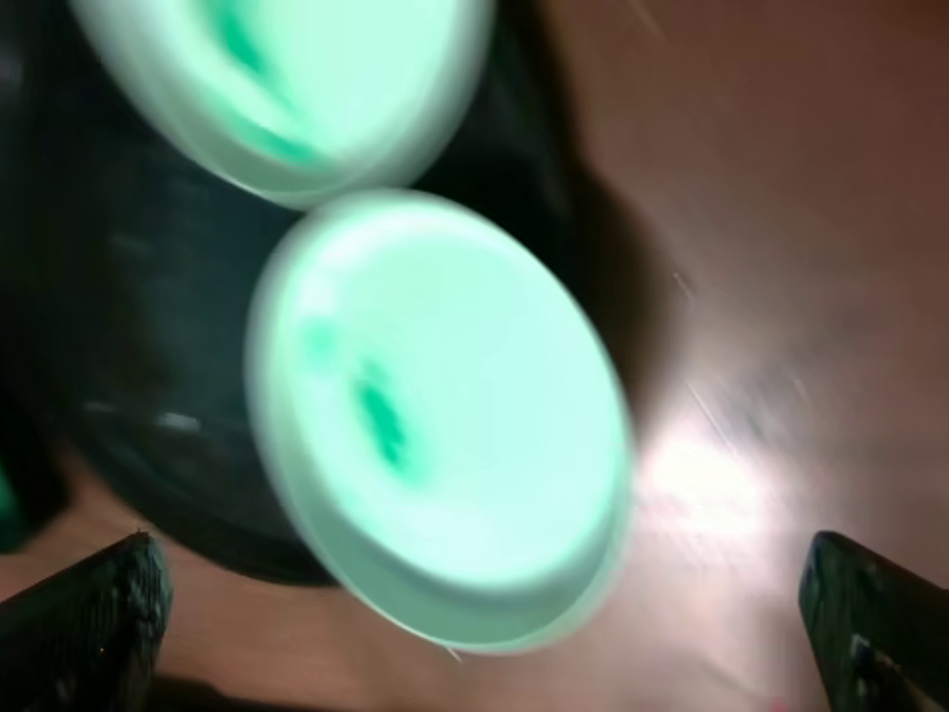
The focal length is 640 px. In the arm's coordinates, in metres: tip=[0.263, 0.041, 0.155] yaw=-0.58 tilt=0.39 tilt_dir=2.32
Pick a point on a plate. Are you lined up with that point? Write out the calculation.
Plate: pixel (439, 414)
Spot straight below the gripper: (642, 311)
Gap right in the picture: about -0.078 m
Gap up in the picture: about -0.050 m
Picture right, in the arm's axes = (cos(yaw), sin(yaw)) = (cos(-0.58), sin(-0.58)) = (0.836, -0.548)
Picture up, in the arm's axes = (-sin(yaw), cos(yaw)) = (0.548, 0.836)
Move = gap right * picture right + gap up * picture up = -0.078 * (0.836, -0.548) + (-0.050) * (0.548, 0.836) = (-0.093, 0.001) m
Goal = tip + move = (0.263, 0.041) + (-0.093, 0.001) = (0.170, 0.042) m
Length of the move = sqrt((-0.093)^2 + 0.001^2) = 0.093 m
Lined up (within 0.02 m)? 0.093 >= 0.02, so no
